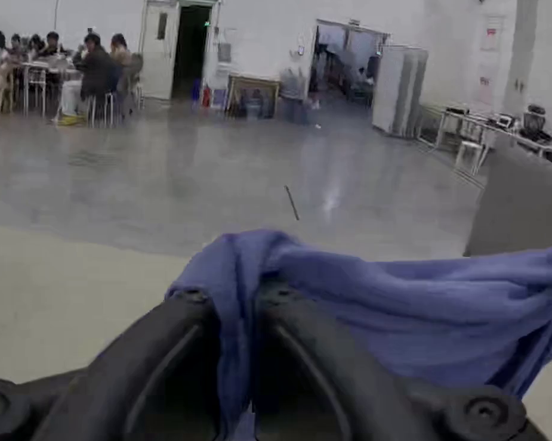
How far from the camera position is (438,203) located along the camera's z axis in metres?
3.60

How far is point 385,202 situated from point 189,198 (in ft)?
6.34

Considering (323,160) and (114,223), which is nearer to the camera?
(114,223)

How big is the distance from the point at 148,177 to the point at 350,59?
6.10 metres

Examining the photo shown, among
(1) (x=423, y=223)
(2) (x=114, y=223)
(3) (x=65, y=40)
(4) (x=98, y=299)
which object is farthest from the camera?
(3) (x=65, y=40)

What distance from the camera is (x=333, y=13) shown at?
607.5 centimetres

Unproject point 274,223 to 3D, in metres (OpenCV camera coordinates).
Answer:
(-0.008, 0.027, 2.650)

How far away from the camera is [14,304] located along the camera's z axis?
28.84 inches

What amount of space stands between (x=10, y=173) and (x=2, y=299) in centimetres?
233.8

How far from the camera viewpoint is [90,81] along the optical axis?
3.64m

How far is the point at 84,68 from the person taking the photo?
11.681 ft

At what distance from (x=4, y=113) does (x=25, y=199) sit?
2960 millimetres

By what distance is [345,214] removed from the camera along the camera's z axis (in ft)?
9.90

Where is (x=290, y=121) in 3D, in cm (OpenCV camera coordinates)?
(29.3, -189.7, 633.5)

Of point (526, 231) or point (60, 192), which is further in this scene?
point (60, 192)

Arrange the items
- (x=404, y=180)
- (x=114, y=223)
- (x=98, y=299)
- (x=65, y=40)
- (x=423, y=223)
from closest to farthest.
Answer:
(x=98, y=299) < (x=114, y=223) < (x=423, y=223) < (x=404, y=180) < (x=65, y=40)

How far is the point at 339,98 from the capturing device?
7.76m

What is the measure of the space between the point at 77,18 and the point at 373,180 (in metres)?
6.37

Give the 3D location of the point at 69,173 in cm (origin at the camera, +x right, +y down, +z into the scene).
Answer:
(-185.2, -33.8, 266.9)

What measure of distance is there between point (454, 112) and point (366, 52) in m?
2.69

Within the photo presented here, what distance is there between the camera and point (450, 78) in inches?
282.68

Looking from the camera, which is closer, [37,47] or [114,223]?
[114,223]

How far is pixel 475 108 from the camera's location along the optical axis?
7189mm
